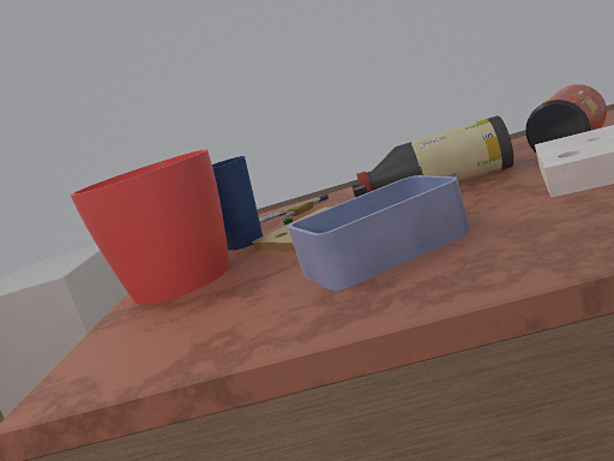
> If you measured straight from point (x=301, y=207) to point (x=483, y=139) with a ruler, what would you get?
28.9 centimetres
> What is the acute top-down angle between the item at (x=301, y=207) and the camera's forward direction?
50°
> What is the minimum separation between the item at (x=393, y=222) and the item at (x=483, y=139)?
11.0 centimetres
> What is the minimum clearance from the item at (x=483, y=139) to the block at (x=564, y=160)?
3.2 centimetres
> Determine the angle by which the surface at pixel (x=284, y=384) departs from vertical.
0°
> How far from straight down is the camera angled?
77°
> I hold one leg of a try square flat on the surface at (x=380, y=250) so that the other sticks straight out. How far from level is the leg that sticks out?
0°
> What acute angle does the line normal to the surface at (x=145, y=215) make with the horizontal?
7°
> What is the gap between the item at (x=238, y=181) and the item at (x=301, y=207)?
6.7 centimetres
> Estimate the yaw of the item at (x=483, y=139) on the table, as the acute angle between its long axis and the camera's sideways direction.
2°
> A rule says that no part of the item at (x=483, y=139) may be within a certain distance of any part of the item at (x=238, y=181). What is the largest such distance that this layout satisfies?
14.1 centimetres
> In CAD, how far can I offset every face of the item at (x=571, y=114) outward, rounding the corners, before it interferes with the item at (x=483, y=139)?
2.0 centimetres
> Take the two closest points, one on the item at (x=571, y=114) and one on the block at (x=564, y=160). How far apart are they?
0.5 centimetres
